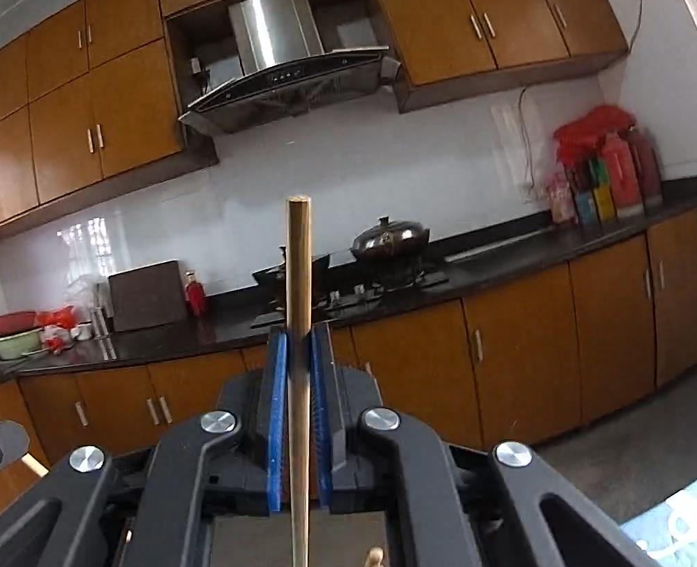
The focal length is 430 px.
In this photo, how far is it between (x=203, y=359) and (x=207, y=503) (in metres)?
1.401

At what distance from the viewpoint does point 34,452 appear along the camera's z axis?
141.2cm

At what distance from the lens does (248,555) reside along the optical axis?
124.0cm

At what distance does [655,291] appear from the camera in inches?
51.37

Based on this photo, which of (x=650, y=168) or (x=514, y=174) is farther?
(x=514, y=174)

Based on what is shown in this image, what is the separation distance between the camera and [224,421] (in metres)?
0.080

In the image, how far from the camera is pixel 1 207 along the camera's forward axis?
60.07 inches

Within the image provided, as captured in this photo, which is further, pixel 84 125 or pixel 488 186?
pixel 488 186

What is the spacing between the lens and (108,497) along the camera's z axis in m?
0.062

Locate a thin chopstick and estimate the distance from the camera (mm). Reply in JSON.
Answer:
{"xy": [300, 301], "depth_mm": 114}

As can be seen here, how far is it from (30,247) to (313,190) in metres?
1.668

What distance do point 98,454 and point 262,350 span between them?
1337 millimetres

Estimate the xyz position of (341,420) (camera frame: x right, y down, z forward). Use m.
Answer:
(-0.001, 0.028, 0.085)

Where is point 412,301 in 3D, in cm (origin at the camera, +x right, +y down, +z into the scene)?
(20.2, 5.7, 133.6)

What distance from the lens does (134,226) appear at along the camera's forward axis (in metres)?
1.889

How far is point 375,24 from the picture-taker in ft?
5.281

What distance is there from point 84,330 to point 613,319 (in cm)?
234.8

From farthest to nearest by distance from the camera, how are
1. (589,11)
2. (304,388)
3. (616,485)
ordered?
(589,11)
(616,485)
(304,388)
